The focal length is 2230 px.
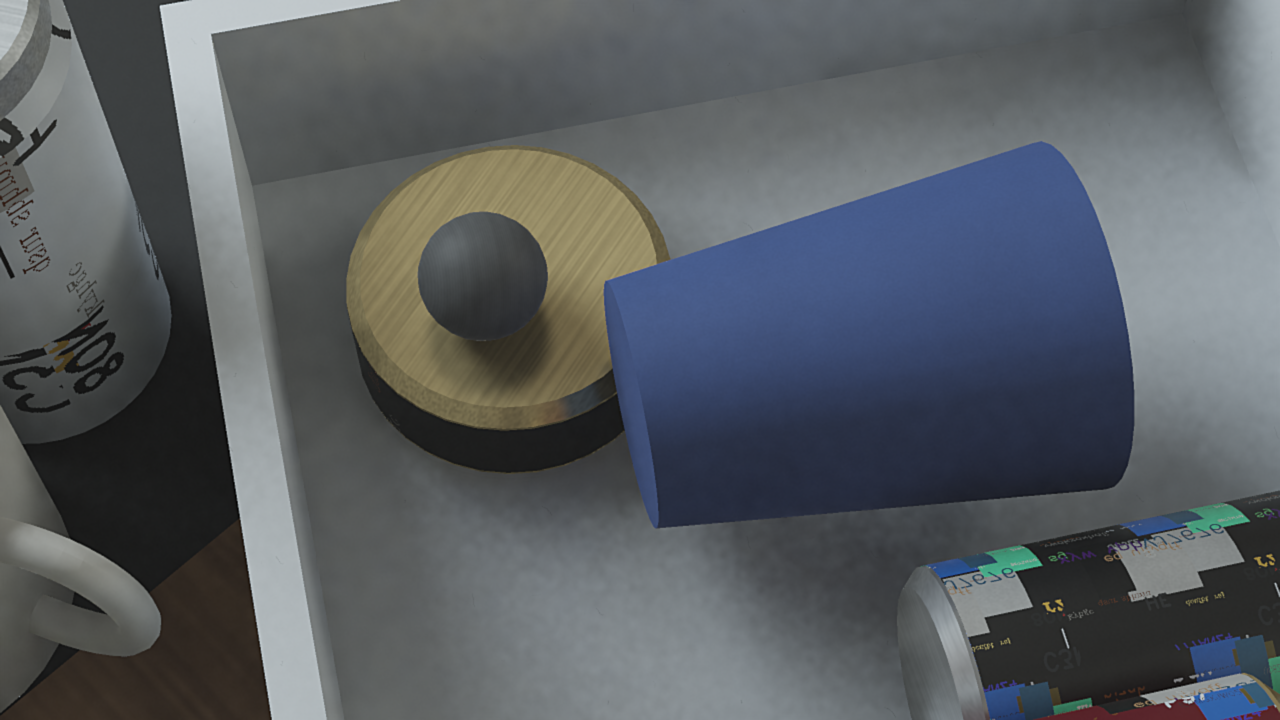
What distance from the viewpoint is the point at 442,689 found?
0.561 metres

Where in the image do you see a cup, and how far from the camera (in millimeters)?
[882,353], 505 millimeters

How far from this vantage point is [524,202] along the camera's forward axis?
23.13 inches

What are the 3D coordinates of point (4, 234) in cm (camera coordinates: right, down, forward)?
(-14.4, -2.8, 50.5)

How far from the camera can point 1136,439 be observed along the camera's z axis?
59.6cm

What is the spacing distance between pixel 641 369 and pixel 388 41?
0.134 metres

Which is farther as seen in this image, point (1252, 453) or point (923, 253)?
point (1252, 453)

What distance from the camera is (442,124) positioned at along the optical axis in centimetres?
62.5

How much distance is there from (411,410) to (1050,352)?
0.165 metres

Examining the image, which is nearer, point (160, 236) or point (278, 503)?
point (278, 503)

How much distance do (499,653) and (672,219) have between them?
136 mm

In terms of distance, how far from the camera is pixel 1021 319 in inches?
19.85

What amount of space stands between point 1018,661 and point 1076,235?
9.7 centimetres

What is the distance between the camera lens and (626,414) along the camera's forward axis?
55.2 centimetres

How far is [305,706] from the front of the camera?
1.588ft

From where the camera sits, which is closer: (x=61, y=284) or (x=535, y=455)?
(x=61, y=284)

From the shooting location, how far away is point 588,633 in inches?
22.39

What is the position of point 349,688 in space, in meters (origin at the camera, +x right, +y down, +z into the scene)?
(-0.073, 0.083, 0.561)
